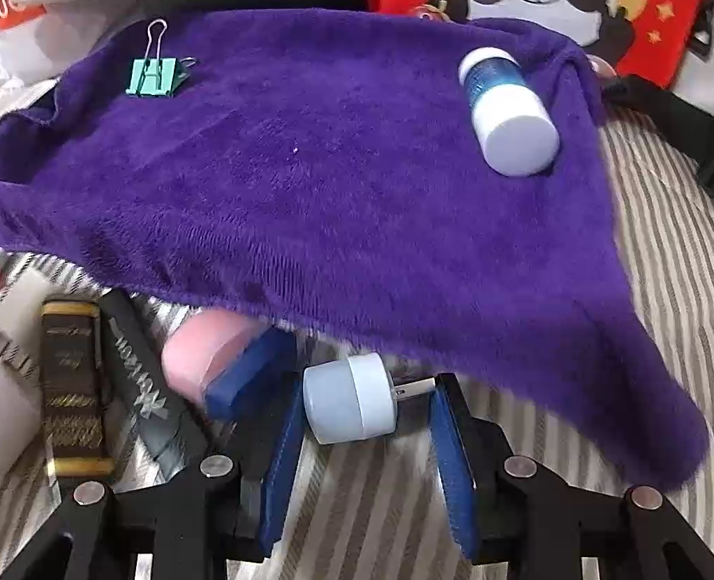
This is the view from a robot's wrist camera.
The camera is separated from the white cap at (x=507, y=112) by 0.165m.
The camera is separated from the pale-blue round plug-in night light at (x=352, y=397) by 0.108m.
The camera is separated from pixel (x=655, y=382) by 0.097m.
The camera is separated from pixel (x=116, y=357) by 0.130m.
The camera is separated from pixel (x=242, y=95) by 0.235m.
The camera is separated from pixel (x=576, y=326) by 0.103m.
